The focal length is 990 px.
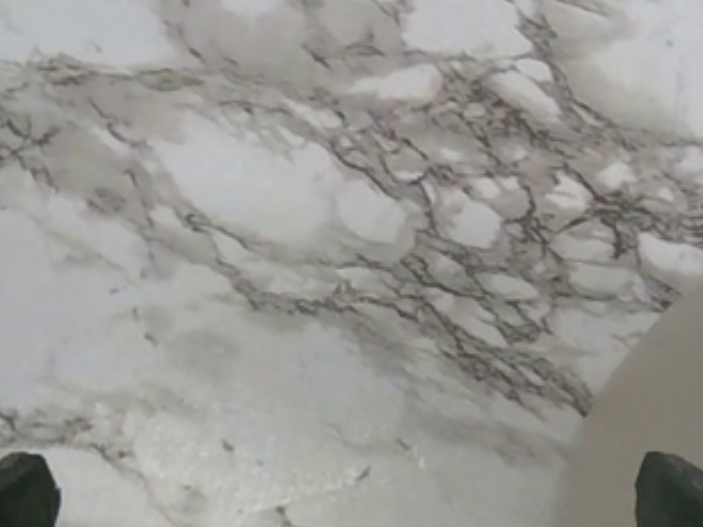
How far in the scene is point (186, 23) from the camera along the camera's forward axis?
0.455 metres

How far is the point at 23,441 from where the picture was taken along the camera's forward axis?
15.37 inches

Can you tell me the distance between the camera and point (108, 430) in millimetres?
393

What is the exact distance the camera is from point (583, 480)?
1.165 feet

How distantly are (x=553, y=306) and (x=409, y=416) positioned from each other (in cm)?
7.8

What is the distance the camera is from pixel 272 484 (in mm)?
388

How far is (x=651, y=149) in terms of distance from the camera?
443 millimetres

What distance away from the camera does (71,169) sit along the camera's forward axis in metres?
0.430

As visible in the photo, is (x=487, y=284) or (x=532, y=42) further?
(x=532, y=42)

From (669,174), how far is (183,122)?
0.707 ft

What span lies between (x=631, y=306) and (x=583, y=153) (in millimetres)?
73

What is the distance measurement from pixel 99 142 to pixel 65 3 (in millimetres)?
70

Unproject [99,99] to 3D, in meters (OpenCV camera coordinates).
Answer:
(-0.109, -0.070, 0.441)

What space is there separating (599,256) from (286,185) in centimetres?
13.8

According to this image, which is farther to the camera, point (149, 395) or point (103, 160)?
point (103, 160)

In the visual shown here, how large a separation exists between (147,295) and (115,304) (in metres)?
0.013

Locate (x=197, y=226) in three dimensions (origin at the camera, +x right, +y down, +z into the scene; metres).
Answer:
(-0.065, -0.015, 0.423)

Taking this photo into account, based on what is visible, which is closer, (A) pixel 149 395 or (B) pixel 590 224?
(A) pixel 149 395

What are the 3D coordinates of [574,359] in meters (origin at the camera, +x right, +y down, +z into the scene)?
(0.093, 0.041, 0.410)

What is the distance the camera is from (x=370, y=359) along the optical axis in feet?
1.333

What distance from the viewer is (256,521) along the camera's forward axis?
1.256 feet
